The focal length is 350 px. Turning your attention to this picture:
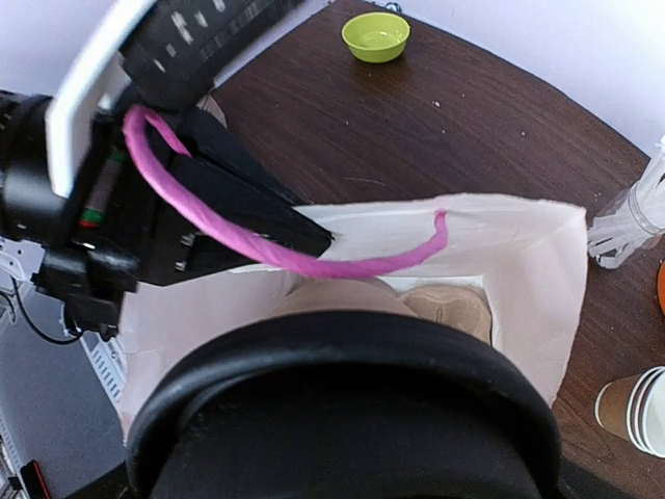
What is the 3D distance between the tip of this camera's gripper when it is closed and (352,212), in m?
0.086

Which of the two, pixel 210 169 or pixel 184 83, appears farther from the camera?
pixel 210 169

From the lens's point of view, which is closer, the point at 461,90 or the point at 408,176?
the point at 408,176

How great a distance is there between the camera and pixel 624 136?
0.423 m

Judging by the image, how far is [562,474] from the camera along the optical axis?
2.08 inches

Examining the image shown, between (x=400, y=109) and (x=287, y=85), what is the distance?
20.5 cm

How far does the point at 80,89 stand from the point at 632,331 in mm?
535

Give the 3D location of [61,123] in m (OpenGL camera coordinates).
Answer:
(-0.069, 0.031, -0.066)

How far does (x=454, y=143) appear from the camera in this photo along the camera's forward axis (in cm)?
46.7

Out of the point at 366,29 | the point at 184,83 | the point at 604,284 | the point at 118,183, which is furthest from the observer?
the point at 366,29

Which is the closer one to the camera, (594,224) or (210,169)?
(210,169)

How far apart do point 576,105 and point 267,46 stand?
583 mm

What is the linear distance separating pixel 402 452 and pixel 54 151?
0.106 metres

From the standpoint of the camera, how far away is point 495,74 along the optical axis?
0.501 metres

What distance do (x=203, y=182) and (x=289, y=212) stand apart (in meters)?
0.038

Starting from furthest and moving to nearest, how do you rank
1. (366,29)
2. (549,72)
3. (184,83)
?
(366,29) → (549,72) → (184,83)

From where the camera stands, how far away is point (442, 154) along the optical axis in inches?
18.27

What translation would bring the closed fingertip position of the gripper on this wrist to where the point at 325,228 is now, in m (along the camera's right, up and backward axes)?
(-0.007, 0.063, -0.061)

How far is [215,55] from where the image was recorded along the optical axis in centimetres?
6.3

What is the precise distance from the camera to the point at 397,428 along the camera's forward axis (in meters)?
0.042

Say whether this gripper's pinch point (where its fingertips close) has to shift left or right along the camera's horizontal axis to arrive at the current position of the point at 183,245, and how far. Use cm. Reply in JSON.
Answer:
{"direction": "left", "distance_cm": 6.0}

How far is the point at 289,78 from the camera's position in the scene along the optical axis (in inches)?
22.47

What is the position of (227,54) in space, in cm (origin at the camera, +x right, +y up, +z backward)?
(-2.3, 4.0, -6.4)

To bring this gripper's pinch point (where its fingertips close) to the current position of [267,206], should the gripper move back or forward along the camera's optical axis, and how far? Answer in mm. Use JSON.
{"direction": "forward", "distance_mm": 37}

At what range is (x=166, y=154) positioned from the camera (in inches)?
4.00

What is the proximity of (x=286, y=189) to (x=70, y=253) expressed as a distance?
0.086 metres

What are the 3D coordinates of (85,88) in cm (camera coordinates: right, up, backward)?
(-6.0, 3.7, -6.3)
